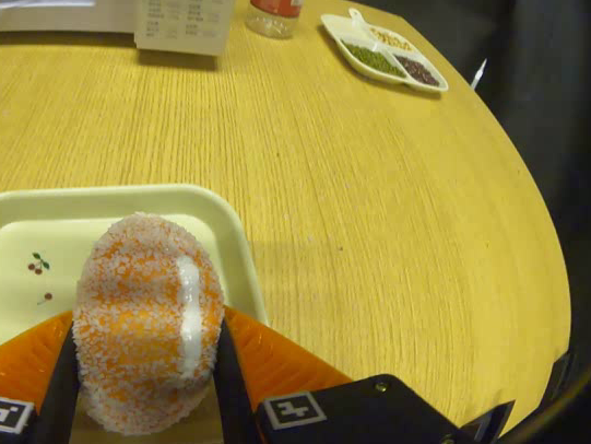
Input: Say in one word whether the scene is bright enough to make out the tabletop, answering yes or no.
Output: Yes
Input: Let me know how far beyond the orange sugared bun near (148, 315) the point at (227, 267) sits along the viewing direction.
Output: 8.0cm
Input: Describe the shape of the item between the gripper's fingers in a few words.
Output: Rounded, elongated oval
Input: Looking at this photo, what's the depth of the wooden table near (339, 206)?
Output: 24.3cm
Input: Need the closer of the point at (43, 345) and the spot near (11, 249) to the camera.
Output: the point at (43, 345)
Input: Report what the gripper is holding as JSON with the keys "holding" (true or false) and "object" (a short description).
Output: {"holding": true, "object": "orange bread-like item with white granules on its surface"}
